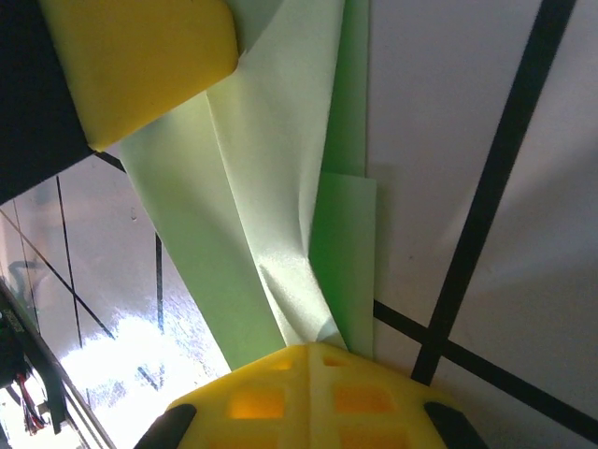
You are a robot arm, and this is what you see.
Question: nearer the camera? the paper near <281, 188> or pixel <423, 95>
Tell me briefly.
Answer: Pixel <423, 95>, I think.

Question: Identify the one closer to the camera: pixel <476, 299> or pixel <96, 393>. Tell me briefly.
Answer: Pixel <476, 299>, by the look of it.

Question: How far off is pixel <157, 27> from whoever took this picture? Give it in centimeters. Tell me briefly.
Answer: Its depth is about 6.8 cm.

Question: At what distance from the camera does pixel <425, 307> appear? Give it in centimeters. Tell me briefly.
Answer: I'd say 7.1 cm.

